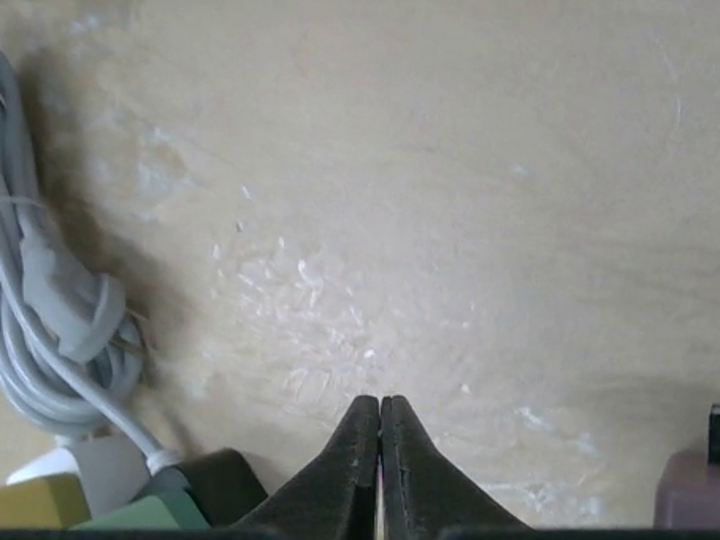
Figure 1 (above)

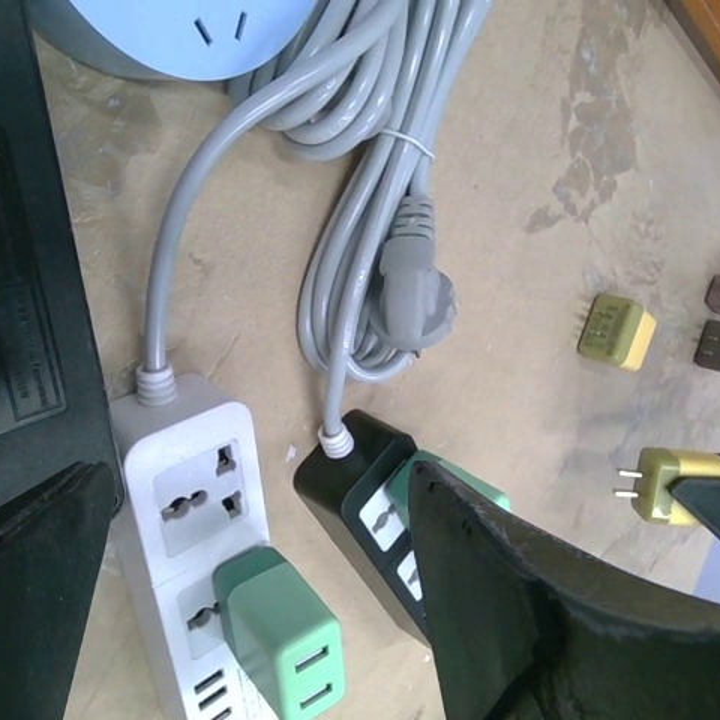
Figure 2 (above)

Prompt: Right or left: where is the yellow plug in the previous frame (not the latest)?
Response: left

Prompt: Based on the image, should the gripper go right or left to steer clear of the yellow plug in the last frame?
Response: left

